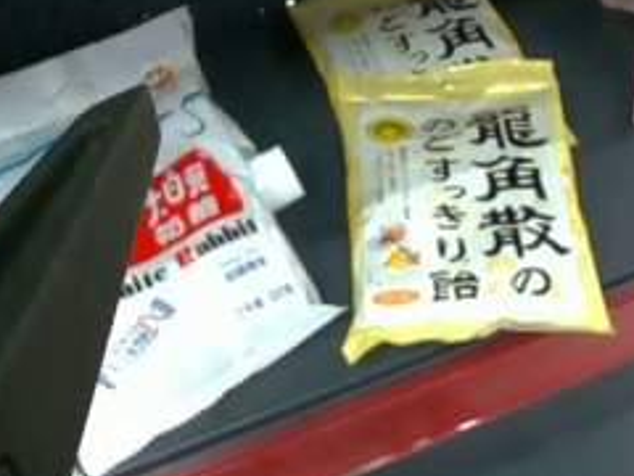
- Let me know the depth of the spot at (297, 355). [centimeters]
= 43.7
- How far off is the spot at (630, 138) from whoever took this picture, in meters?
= 0.507
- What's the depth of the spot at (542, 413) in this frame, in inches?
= 32.7
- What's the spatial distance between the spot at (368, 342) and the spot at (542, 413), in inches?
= 18.2
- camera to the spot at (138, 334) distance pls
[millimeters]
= 428
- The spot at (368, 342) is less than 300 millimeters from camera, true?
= No.
